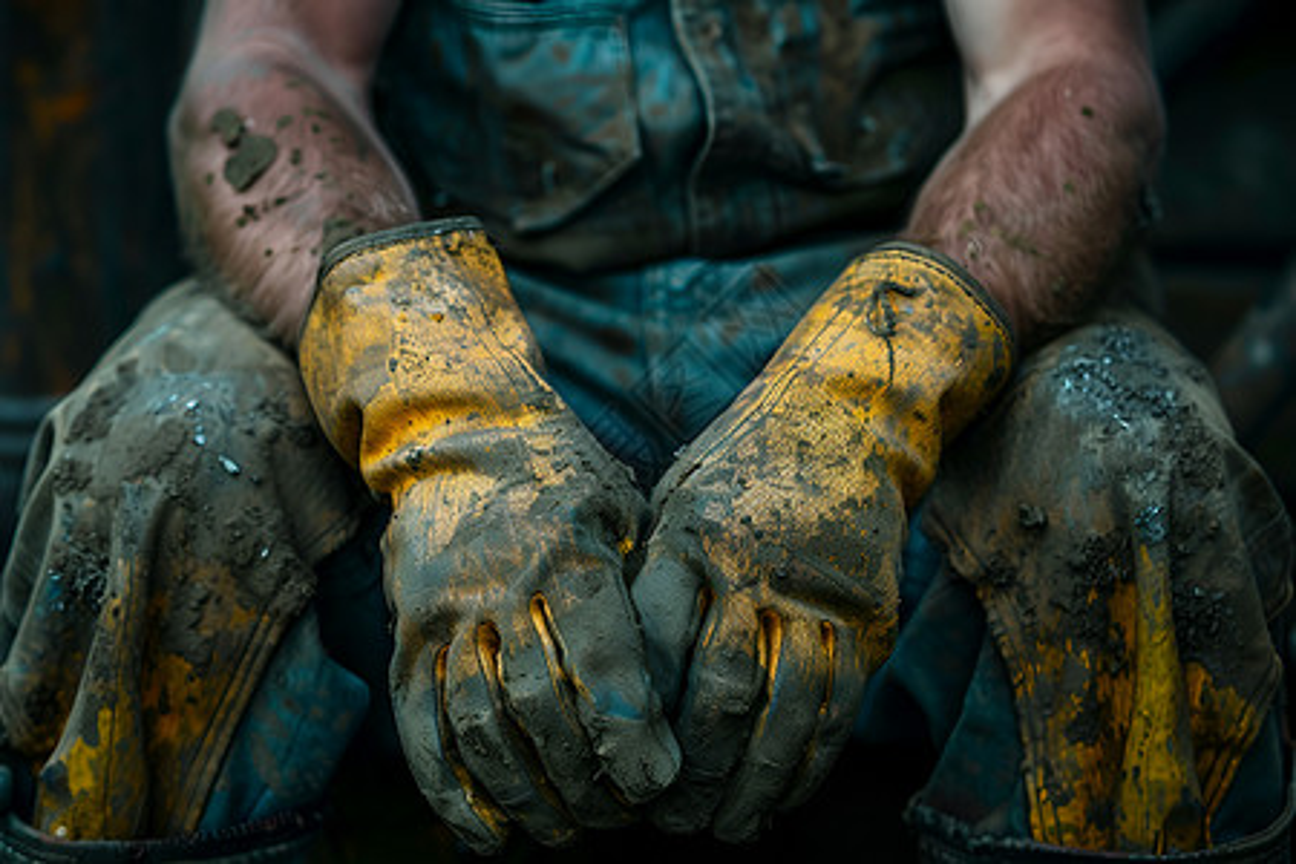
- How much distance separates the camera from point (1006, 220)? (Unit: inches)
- Somewhere near 40 in.
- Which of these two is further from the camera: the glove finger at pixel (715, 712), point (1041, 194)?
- Farther: point (1041, 194)
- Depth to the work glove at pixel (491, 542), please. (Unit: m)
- 0.87 m or so.
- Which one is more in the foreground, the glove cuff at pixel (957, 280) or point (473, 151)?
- It's the glove cuff at pixel (957, 280).
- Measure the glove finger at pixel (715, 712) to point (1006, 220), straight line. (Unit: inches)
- 12 in or so.
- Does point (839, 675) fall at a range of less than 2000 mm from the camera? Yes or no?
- yes
